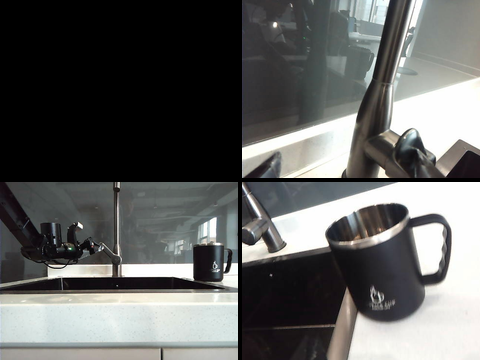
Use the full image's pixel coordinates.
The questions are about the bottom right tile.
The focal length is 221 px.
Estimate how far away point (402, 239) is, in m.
0.194
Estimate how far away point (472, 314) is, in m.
0.216
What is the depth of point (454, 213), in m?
0.388
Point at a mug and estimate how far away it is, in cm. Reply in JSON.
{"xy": [381, 266], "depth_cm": 19.9}
